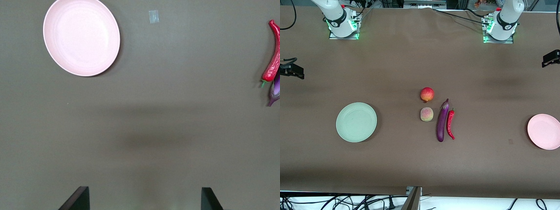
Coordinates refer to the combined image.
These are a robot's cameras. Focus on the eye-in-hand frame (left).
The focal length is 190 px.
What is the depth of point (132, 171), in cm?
63.7
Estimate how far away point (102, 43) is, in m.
0.514
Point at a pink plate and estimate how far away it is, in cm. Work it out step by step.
Location: (81, 37)
Edges: (43, 38), (119, 38)
Size in the image = 119 − 43 = 76 px
Real size ≈ 19.8 cm
Depth = focal length × real size / size in the image = 190 × 19.8 / 76 = 49.5 cm
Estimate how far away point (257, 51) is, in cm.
52.7
